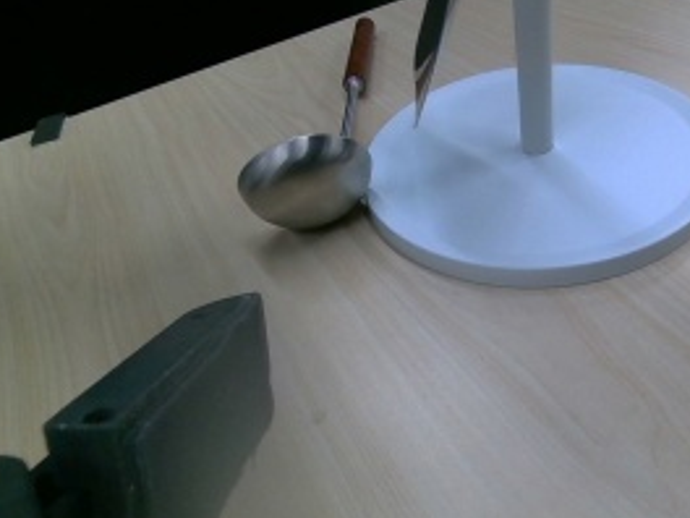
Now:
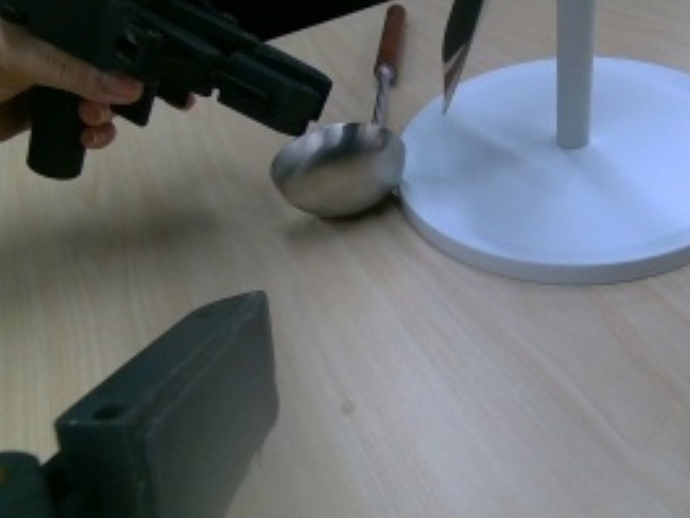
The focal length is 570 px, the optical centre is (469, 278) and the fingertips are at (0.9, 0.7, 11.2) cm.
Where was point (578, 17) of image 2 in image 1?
[535, 22]
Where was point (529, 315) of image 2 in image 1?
[495, 318]
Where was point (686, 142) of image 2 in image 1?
[646, 144]
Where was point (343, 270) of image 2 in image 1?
[313, 281]
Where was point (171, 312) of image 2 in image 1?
[140, 328]
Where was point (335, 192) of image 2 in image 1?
[303, 204]
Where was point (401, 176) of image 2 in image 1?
[368, 186]
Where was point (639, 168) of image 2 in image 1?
[601, 171]
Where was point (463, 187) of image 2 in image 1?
[431, 195]
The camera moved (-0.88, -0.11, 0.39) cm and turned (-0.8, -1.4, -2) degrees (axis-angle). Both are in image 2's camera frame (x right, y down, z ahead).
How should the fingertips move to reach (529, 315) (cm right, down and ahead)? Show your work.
Match in image 1: (495, 318)
Lens distortion: small
Without the rotation = (495, 318) rotated by (0.8, 1.4, 2) degrees = (508, 311)
Parallax in x = 508 − 529 = -21 px
Pixels from centre = 508 − 469 = 39 px
Depth = (focal length × move right − pixels from centre × move ahead) ÷ parallax = (570 × (-0.88) − 39 × 0.39) ÷ (-21) = (-501.6 − 15.21) ÷ (-21) = -516.81 ÷ (-21) = 24.6 cm
Right of the camera = (x − centre x) × depth ÷ focal length = (529 − 469) × 24.6 ÷ 570 = 2.6 cm
Down from the camera = (y − centre y) × depth ÷ focal length = (315 − 278) × 24.6 ÷ 570 = 1.6 cm
Offset = (right, down, depth) − fingertips = (2.6, 1.6, 24.6) − (0.9, 0.7, 11.2) = (1.7, 0.9, 13.4) cm
Would the fingertips close on that exact spot? no
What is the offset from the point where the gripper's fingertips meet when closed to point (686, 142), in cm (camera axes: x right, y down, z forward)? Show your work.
Match in image 1: (646, 144)
Lens distortion: small
Without the rotation = (646, 144) rotated by (0.8, 1.4, 2) degrees = (667, 141)
Parallax in x = 667 − 686 = -19 px
Pixels from centre = 667 − 469 = 198 px
Depth = (focal length × move right − pixels from centre × move ahead) ÷ parallax = (570 × (-0.88) − 198 × 0.39) ÷ (-19) = (-501.6 − 77.22) ÷ (-19) = -578.82 ÷ (-19) = 30.5 cm
Right of the camera = (x − centre x) × depth ÷ focal length = (686 − 469) × 30.5 ÷ 570 = 11.6 cm
Down from the camera = (y − centre y) × depth ÷ focal length = (142 − 278) × 30.5 ÷ 570 = -7.3 cm
Offset = (right, down, depth) − fingertips = (11.6, -7.3, 30.5) − (0.9, 0.7, 11.2) = (10.7, -8.0, 19.3) cm
Would the fingertips close on that exact spot? no
